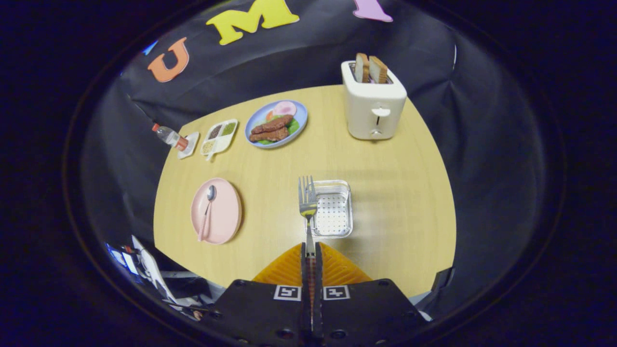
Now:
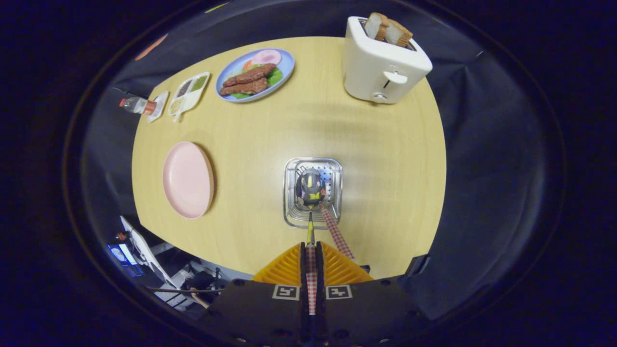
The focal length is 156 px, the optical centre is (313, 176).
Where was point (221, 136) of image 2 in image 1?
[250, 176]
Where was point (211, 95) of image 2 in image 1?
[241, 140]
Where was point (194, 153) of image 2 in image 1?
[225, 189]
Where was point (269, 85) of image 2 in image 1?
[289, 133]
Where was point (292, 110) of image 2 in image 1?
[309, 155]
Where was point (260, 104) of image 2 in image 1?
[283, 150]
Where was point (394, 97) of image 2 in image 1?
[387, 131]
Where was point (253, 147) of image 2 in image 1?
[278, 185]
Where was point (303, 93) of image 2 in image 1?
[317, 140]
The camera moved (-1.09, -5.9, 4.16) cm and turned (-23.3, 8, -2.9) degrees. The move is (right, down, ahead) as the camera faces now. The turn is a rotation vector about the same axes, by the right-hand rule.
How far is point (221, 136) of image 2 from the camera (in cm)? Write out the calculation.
Same point in image 1: (250, 176)
Lens distortion: too large to triangulate
Estimated depth ~ 30.3 cm
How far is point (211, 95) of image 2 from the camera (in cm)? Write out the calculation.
Same point in image 1: (241, 140)
Lens distortion: too large to triangulate
Estimated depth ~ 29.8 cm
